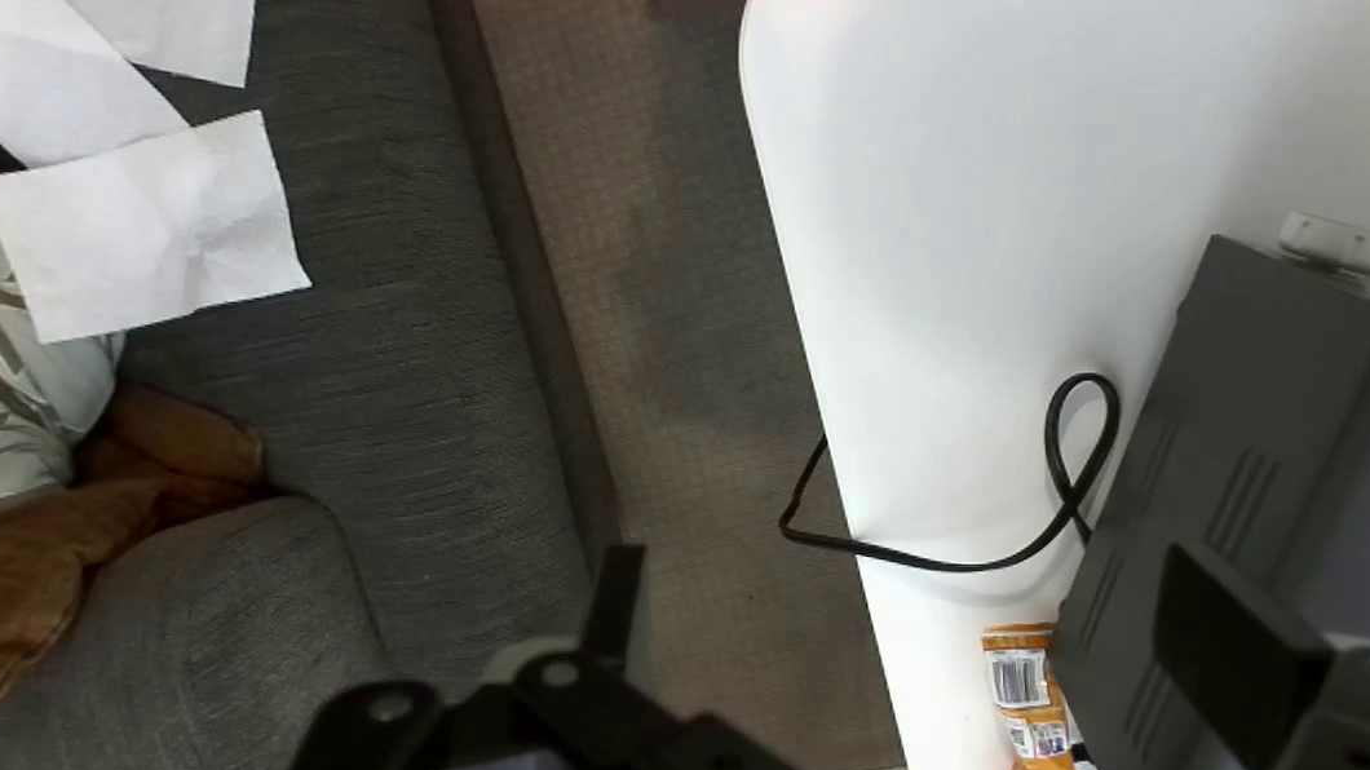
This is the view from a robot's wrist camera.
<question>How wide must the gripper open to fit around the paper towel sheet located at (146,230)?
1. 15 centimetres
2. 7 centimetres
3. 10 centimetres
4. 5 centimetres</question>
<answer>1</answer>
<question>How long is the paper towel sheet located at (146,230)?
1. 45 centimetres
2. 81 centimetres
3. 146 centimetres
4. 25 centimetres</question>
<answer>4</answer>
